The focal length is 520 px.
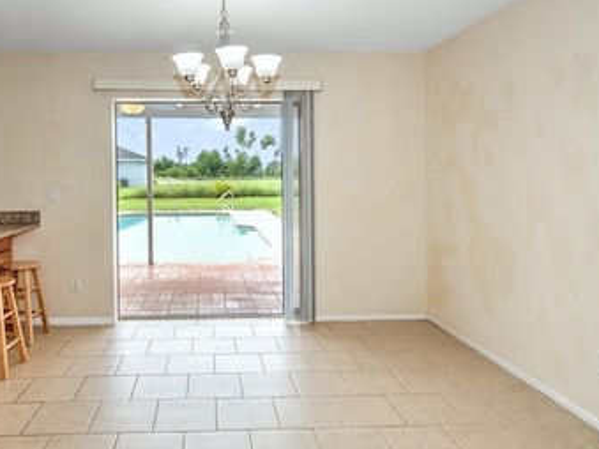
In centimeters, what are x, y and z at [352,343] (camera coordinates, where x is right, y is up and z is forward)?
(40, -93, 429)

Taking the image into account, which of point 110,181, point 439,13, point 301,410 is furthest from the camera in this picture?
point 110,181

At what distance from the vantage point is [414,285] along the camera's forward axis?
5.03m

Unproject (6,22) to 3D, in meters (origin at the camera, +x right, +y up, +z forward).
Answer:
(-2.10, 1.45, 3.45)

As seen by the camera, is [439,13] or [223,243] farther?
[223,243]

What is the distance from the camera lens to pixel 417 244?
499 centimetres

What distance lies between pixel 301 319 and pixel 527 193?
2.25 metres

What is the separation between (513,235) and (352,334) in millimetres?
1554

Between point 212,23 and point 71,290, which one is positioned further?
point 71,290

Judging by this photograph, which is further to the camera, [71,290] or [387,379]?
[71,290]

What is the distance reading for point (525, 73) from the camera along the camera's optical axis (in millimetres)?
3400

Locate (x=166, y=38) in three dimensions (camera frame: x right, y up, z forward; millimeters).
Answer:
(-1058, 1486, 3977)

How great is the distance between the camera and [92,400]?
3.08 metres

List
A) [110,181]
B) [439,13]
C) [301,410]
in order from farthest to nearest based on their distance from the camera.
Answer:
[110,181] → [439,13] → [301,410]

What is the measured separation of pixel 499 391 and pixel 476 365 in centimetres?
45

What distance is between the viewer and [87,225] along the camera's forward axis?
4.50 m

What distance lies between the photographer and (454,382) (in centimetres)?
356

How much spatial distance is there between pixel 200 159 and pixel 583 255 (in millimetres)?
6532

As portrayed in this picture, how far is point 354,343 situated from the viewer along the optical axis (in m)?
4.29

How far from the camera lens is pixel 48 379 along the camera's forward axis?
3.35 metres

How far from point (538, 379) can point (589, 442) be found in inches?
25.9

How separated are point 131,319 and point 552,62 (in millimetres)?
3865

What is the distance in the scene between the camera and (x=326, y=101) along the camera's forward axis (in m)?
4.73
